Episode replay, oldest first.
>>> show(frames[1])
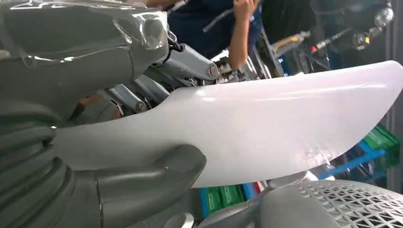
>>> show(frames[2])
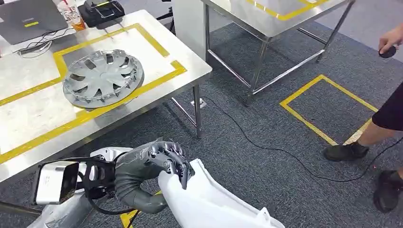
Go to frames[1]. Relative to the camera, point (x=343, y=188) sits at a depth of 17 cm.
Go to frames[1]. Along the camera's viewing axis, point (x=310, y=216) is 14 cm out.
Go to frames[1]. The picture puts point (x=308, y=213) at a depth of 14 cm.
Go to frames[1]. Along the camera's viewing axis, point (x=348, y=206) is 14 cm out.
